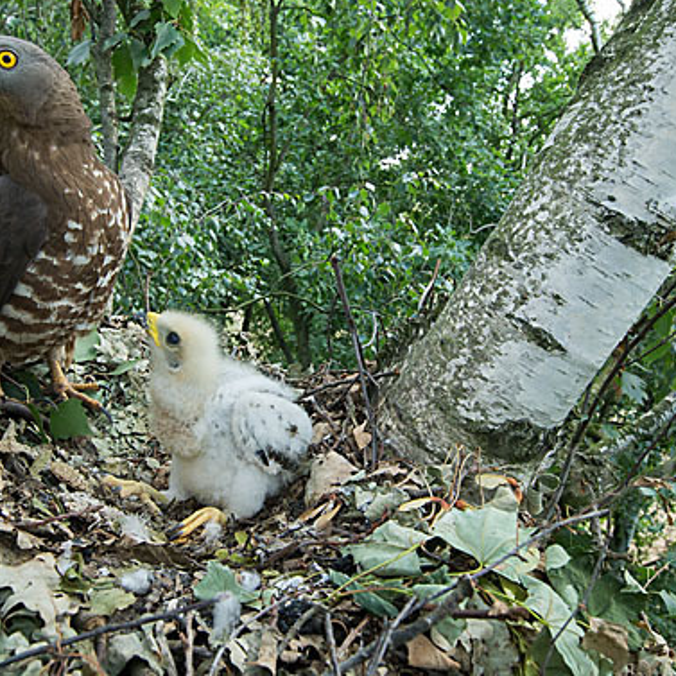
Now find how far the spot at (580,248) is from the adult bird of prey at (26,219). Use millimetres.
557 mm
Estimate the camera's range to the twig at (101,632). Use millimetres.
470 mm
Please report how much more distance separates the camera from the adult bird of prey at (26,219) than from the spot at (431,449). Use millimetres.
143 mm
